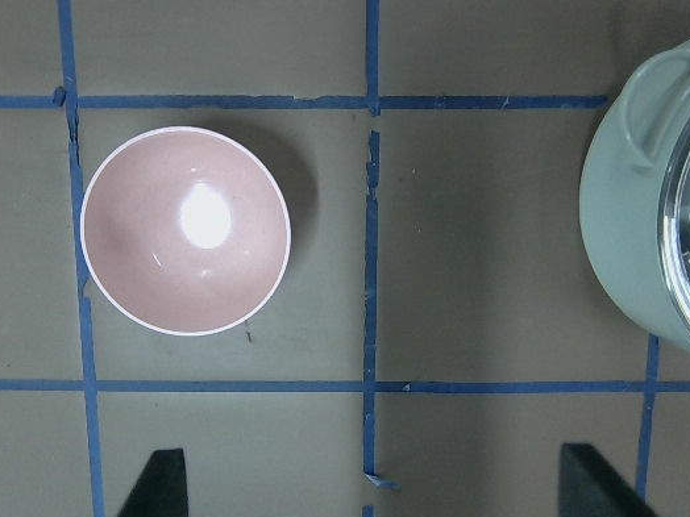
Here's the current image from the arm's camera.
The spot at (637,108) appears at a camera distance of 39.6 centimetres.
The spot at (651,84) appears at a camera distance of 39.2 centimetres.
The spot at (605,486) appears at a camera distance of 12.7 centimetres.
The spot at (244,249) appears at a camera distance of 48.8 centimetres.
